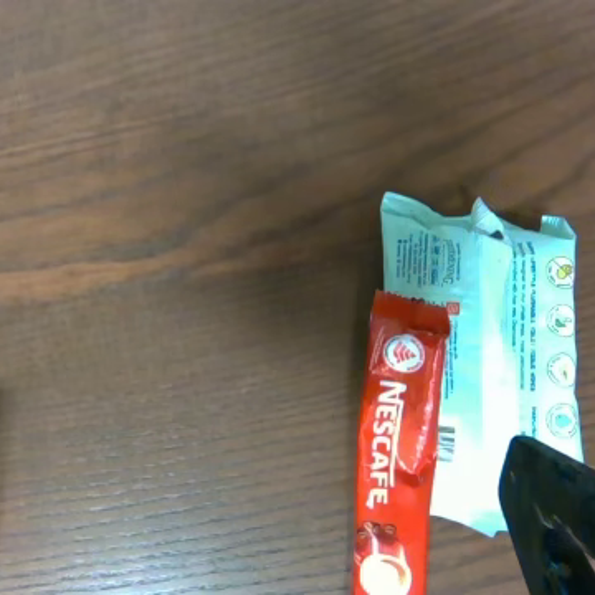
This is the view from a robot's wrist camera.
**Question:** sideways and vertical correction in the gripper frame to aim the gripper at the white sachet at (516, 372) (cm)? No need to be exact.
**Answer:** To line the gripper up with the white sachet at (516, 372) in its own frame, it should move 11 centimetres right and 4 centimetres down.

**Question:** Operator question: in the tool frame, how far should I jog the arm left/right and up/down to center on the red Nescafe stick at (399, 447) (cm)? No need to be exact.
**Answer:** It's 7 centimetres right and 6 centimetres down in the gripper's frame.

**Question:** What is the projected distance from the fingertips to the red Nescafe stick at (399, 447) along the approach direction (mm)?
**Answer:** 86 millimetres more.

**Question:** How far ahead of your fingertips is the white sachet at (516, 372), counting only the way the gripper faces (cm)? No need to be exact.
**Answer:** About 10 centimetres along the axis.

